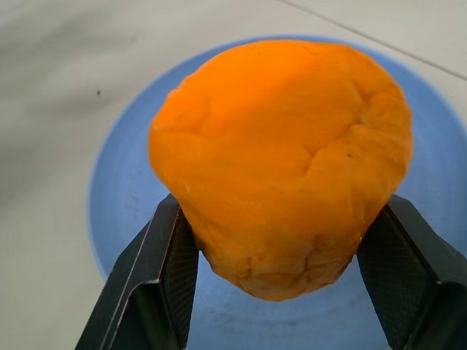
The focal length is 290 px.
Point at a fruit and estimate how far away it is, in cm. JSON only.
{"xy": [281, 160], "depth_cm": 6.0}
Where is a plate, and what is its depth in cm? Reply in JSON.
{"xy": [117, 197], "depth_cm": 17.0}
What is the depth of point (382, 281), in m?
0.073
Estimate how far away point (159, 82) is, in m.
0.207
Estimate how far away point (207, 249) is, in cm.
7.4
